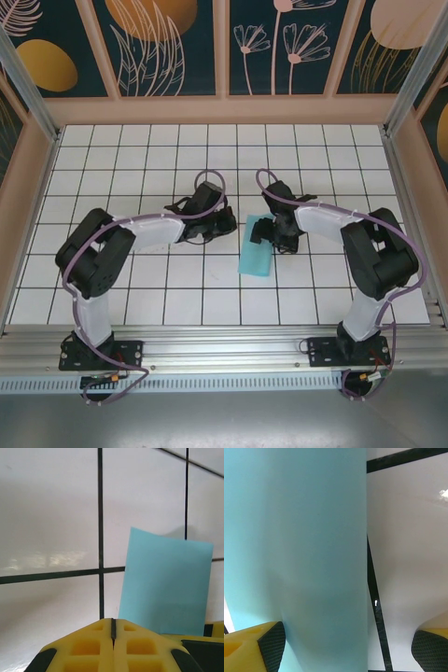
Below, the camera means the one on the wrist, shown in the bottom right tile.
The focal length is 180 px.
Getting the TCP in line with the paper at (295,541) takes 2.4 cm to the left and 4.7 cm up.
